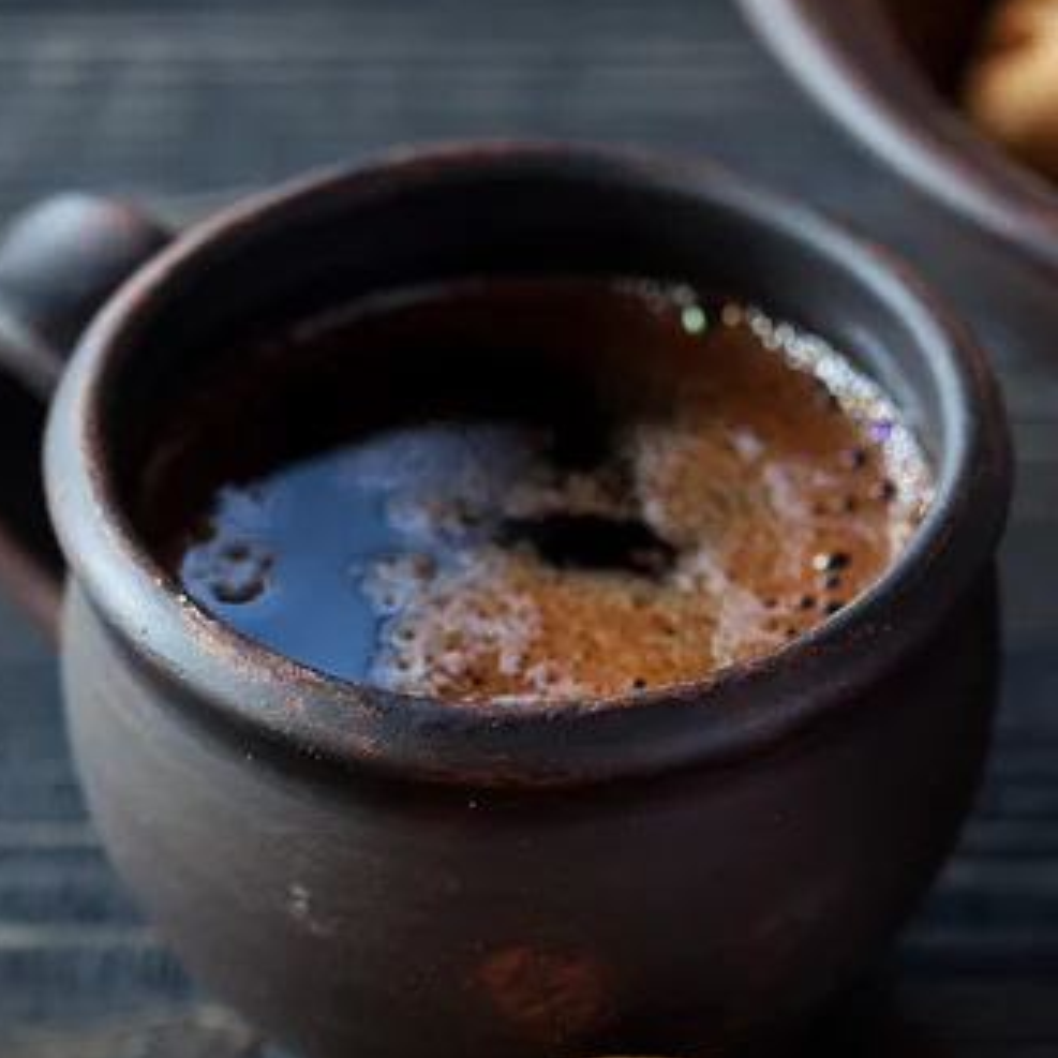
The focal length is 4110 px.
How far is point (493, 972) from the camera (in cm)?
38.6
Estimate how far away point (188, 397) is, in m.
0.426
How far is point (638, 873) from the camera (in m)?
0.380
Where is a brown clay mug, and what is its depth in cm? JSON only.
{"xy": [438, 802], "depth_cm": 37.4}
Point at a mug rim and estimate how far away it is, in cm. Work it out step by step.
Location: (538, 728)
Edges: (56, 525), (1001, 496)
Size in pixels = √((1001 - 56)² + (525 - 496)²) = 945 px
Physical size ≈ 8.7 cm
Distance = focal length × physical size / size in pixels = 4110 × 8.7 / 945 = 37.8 cm
